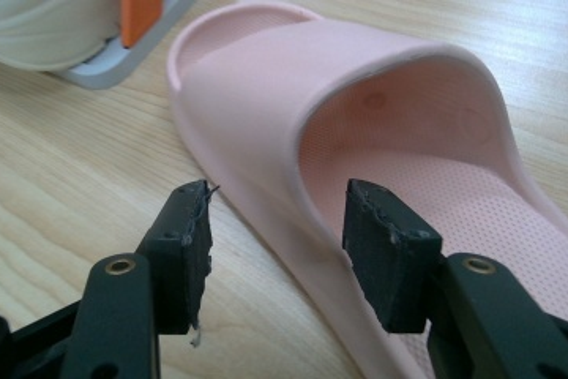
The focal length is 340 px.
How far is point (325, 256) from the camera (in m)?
0.12
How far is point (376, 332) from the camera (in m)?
0.10
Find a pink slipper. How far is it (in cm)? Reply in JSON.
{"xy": [319, 101], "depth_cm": 9.1}
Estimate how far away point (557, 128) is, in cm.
17.0
